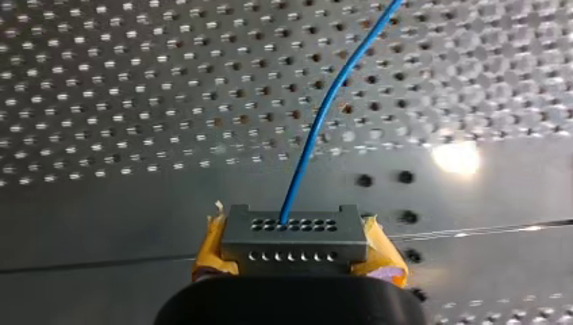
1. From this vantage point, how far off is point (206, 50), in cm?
30.1 cm.
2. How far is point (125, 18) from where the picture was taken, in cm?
30.1 cm.
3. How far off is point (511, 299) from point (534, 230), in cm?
5.5 cm.
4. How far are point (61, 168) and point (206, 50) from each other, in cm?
14.2 cm.
